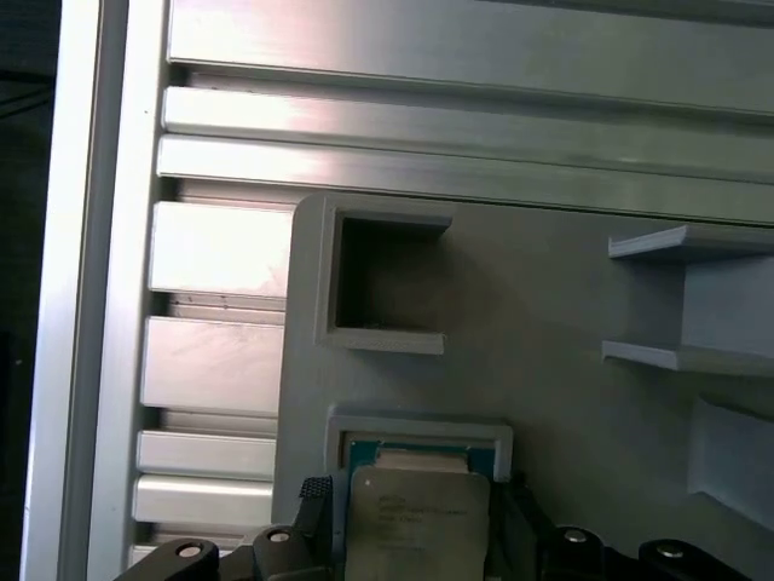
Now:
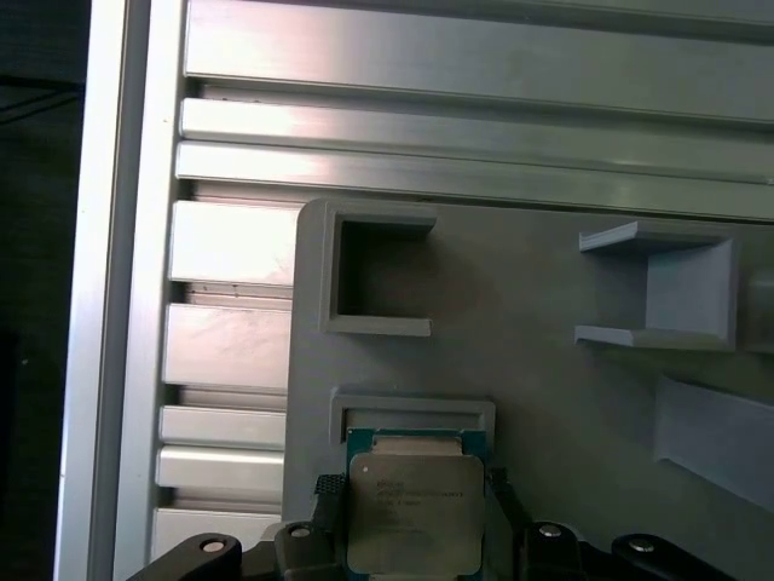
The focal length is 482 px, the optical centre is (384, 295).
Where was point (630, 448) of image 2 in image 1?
[662, 479]
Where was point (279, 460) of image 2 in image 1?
[270, 490]
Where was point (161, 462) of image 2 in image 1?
[138, 494]
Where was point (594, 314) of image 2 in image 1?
[623, 329]
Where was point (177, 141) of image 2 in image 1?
[159, 134]
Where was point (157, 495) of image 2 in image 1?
[134, 531]
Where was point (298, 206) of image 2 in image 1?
[293, 207]
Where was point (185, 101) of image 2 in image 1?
[169, 89]
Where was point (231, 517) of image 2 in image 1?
hidden
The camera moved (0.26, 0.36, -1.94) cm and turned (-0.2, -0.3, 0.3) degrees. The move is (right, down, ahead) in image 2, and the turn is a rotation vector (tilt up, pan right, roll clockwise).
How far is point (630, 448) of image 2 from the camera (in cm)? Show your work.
Same point in image 1: (662, 479)
Lens distortion: small
Without the rotation = (662, 479) rotated by (0.2, 0.3, -0.3) degrees = (666, 476)
Shift in x = 666 - 630 = 36 px
Pixels from centre = 666 - 384 = 282 px
Depth = (focal length × move right - pixels from centre × move ahead) / shift = (482 × 0.26 - 282 × (-1.94)) / 36 = (125.32 - (-547.08)) / 36 = 672.4 / 36 = 18.7 cm
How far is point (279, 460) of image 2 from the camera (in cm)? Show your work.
Same point in image 1: (270, 490)
Lens distortion: small
Without the rotation = (270, 490) rotated by (0.2, 0.3, -0.3) degrees = (274, 488)
Shift in y = 488 - 460 = 28 px
Pixels from centre = 488 - 295 = 193 px
Depth = (focal length × move down - pixels from centre × move ahead) / shift = (482 × 0.36 - 193 × (-1.94)) / 28 = (173.52 - (-374.42)) / 28 = 547.94 / 28 = 19.6 cm
